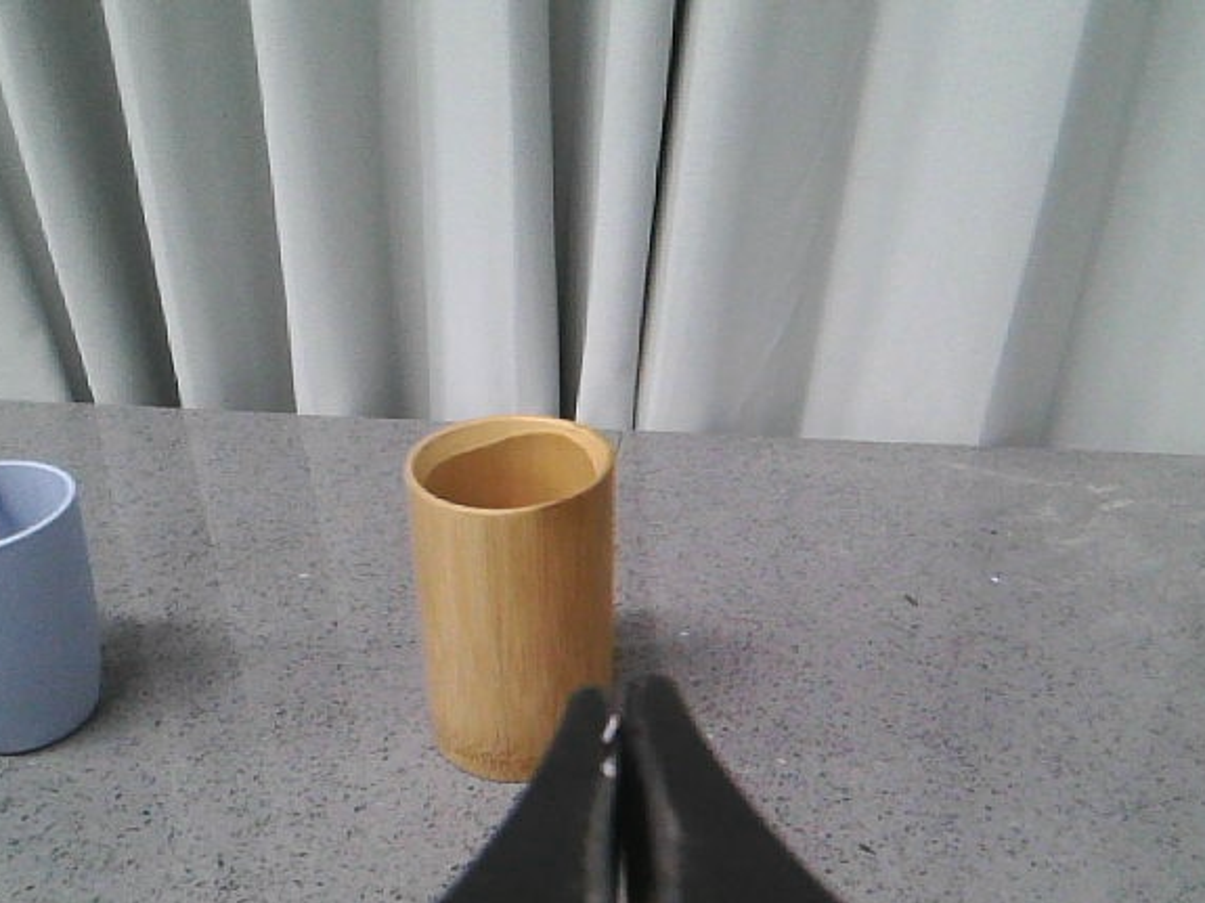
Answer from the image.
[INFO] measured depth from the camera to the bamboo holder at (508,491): 0.44 m.
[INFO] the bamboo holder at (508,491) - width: 0.07 m.
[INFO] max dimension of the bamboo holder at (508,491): 0.15 m.
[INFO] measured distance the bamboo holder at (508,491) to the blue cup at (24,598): 0.19 m.
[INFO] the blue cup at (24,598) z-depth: 0.40 m.
